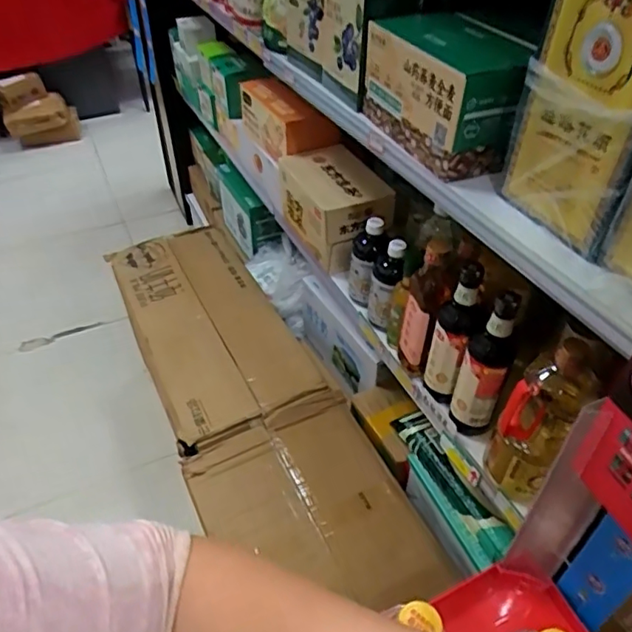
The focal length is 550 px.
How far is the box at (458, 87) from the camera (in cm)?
72.8
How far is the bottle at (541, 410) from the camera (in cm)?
68.6
